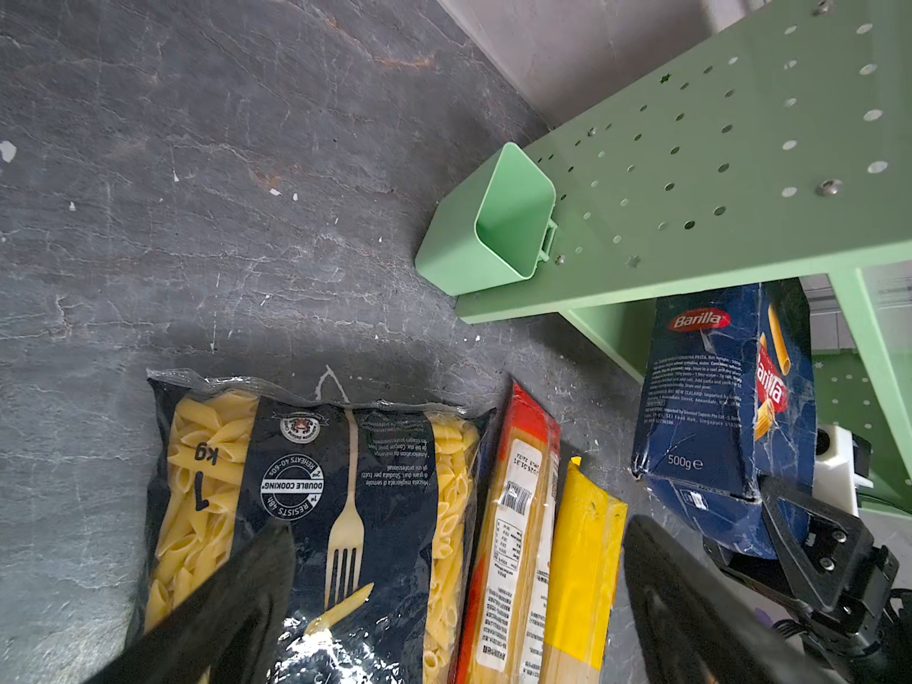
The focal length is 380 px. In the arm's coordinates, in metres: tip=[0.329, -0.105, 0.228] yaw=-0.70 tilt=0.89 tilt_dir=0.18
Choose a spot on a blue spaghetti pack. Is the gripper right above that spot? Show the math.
Blue spaghetti pack: at (726, 421)
Spot straight below the gripper: (290, 468)
Offset right in the image ~ 0.202 m
Offset up in the image ~ 0.020 m
Image right, in the arm's axes = (cos(yaw), sin(yaw)) = (cos(-0.70), sin(-0.70)) = (0.765, -0.644)
Image up, in the arm's axes = (-sin(yaw), cos(yaw)) = (0.644, 0.765)
Move = offset right * image right + offset up * image up = 0.202 * (0.765, -0.644) + 0.020 * (0.644, 0.765) = (0.167, -0.115) m
New position = tip + move = (0.329, -0.105) + (0.167, -0.115) = (0.496, -0.220) m
Distance to move = sqrt(0.167**2 + (-0.115)**2) = 0.203 m
Lined up (within 0.02 m)? 0.203 >= 0.02, so no
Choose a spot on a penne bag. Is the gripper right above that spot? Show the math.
Penne bag: at (369, 473)
Spot straight below the gripper: (290, 468)
Offset right in the image ~ 0.042 m
Offset up in the image ~ -0.006 m
Image right, in the arm's axes = (cos(yaw), sin(yaw)) = (cos(-0.70), sin(-0.70)) = (0.765, -0.644)
Image up, in the arm's axes = (-sin(yaw), cos(yaw)) = (0.644, 0.765)
Move = offset right * image right + offset up * image up = 0.042 * (0.765, -0.644) + (-0.006) * (0.644, 0.765) = (0.028, -0.032) m
New position = tip + move = (0.329, -0.105) + (0.028, -0.032) = (0.357, -0.137) m
Distance to move = sqrt(0.028**2 + (-0.032)**2) = 0.043 m
Lined up (within 0.02 m)? 0.043 >= 0.02, so no
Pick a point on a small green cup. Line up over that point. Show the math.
Small green cup: at (509, 200)
Spot straight below the gripper: (290, 468)
Offset right in the image ~ 0.172 m
Offset up in the image ~ 0.196 m
Image right, in the arm's axes = (cos(yaw), sin(yaw)) = (cos(-0.70), sin(-0.70)) = (0.765, -0.644)
Image up, in the arm's axes = (-sin(yaw), cos(yaw)) = (0.644, 0.765)
Move = offset right * image right + offset up * image up = 0.172 * (0.765, -0.644) + 0.196 * (0.644, 0.765) = (0.258, 0.039) m
New position = tip + move = (0.329, -0.105) + (0.258, 0.039) = (0.587, -0.066) m
Distance to move = sqrt(0.258**2 + 0.039**2) = 0.261 m
Lined up to begin with (within 0.02 m)? 0.261 >= 0.02, so no
